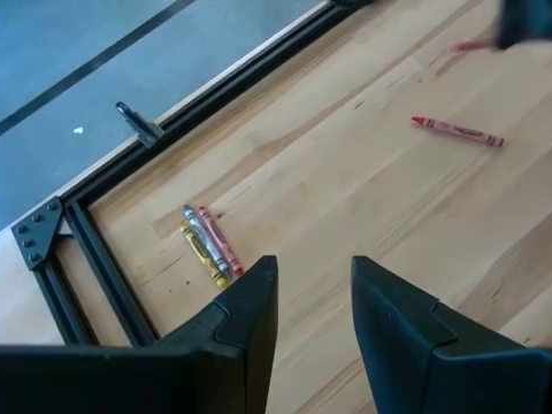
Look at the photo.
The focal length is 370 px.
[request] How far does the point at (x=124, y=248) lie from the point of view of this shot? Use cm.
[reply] 40.3 centimeters.
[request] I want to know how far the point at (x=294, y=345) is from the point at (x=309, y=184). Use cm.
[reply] 16.0 centimeters.
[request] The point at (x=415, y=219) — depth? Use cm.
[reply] 35.9 centimeters.
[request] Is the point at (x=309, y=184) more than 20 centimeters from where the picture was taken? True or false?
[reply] True.
